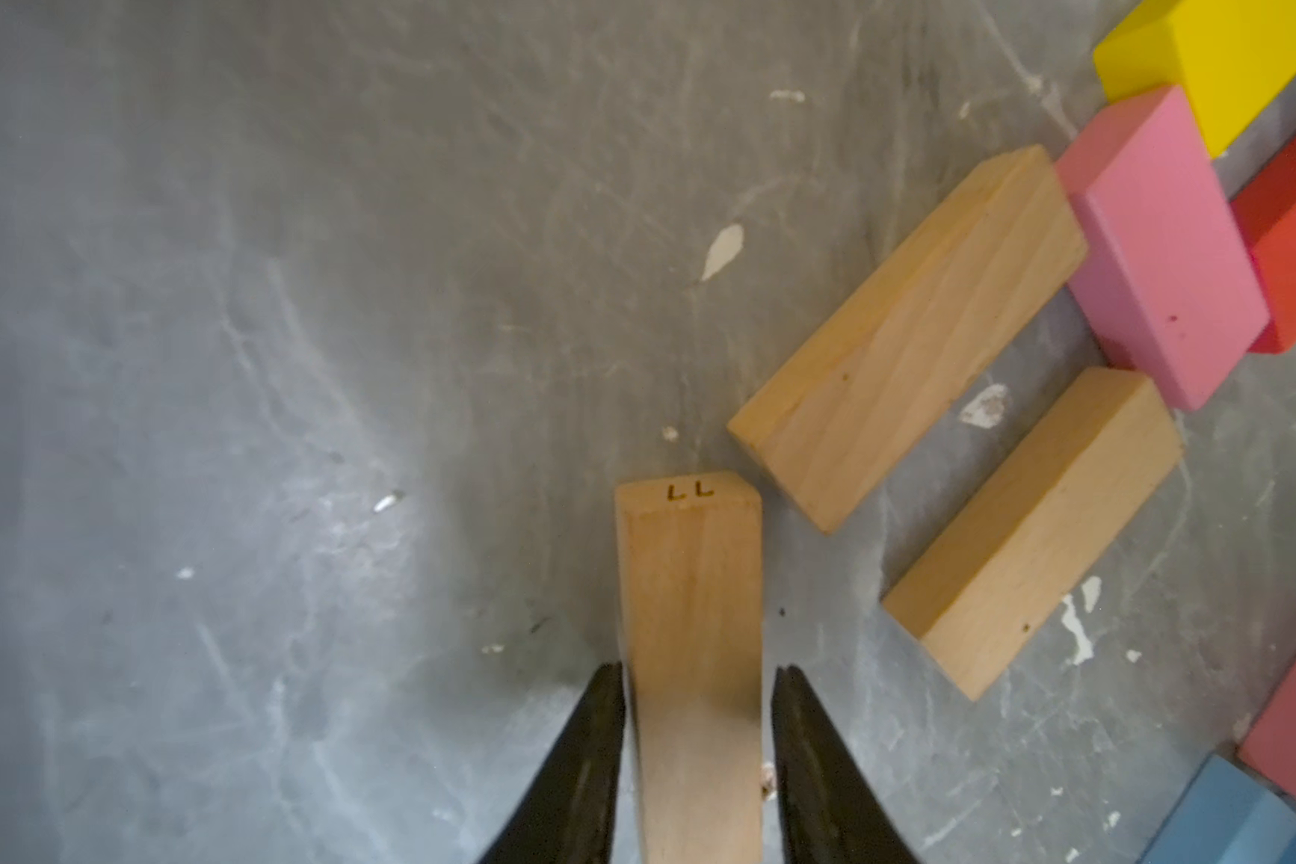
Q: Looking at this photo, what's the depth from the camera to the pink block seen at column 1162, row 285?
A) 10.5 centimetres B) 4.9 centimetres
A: A) 10.5 centimetres
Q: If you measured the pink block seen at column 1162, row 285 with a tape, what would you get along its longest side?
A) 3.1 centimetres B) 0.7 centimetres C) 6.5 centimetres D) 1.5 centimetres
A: C) 6.5 centimetres
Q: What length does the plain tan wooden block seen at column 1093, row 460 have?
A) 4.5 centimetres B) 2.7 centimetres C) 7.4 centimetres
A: C) 7.4 centimetres
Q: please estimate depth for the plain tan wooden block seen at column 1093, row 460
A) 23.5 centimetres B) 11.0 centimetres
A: B) 11.0 centimetres
